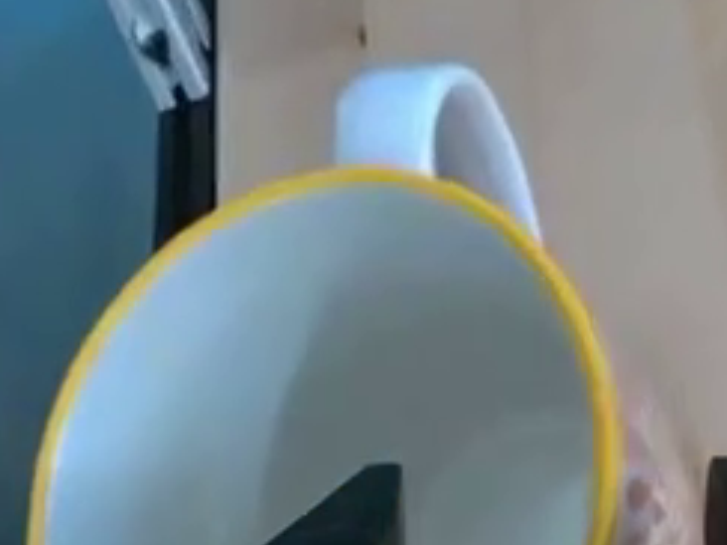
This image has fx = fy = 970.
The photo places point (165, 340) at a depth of 142 mm.
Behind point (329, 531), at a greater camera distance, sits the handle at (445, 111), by 64 mm.
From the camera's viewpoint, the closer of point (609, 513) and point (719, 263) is point (609, 513).
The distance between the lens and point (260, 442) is 147 mm.
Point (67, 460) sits 140 mm from the camera.
